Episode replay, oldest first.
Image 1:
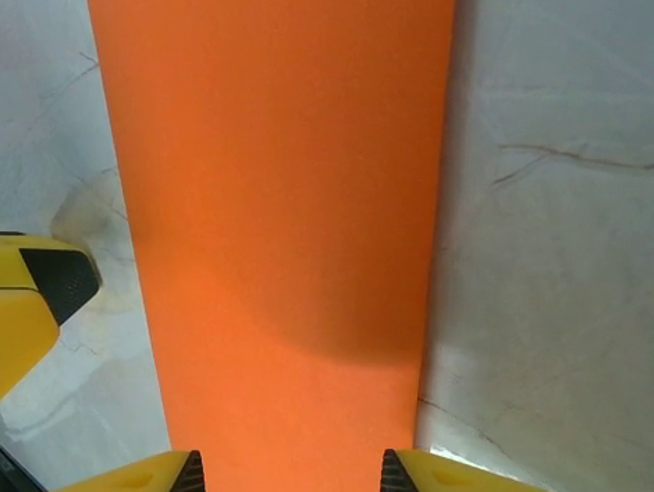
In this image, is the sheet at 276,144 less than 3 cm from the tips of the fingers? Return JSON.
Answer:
{"value": false}
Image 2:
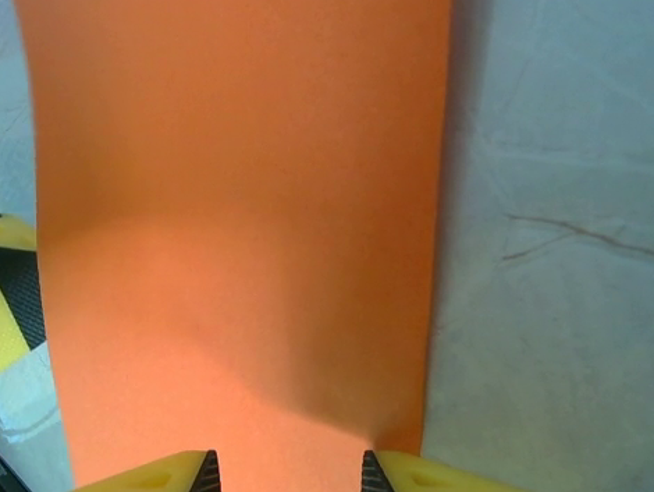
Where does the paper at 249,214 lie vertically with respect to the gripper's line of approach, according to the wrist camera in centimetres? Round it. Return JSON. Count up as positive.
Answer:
{"up_cm": 4}
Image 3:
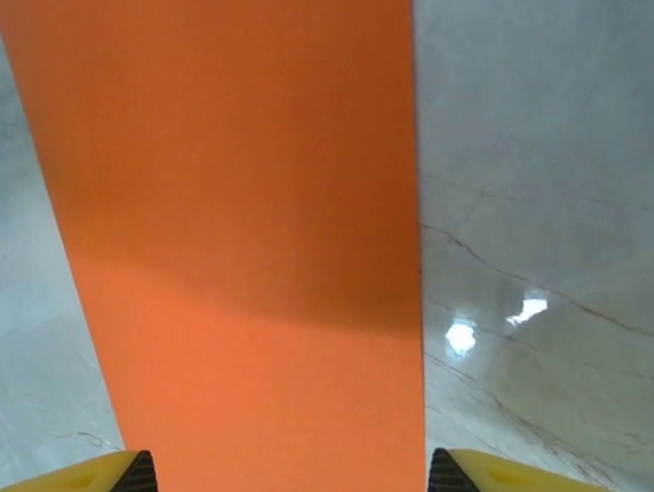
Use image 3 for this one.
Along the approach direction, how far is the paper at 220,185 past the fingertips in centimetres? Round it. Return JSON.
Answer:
{"value_cm": 5}
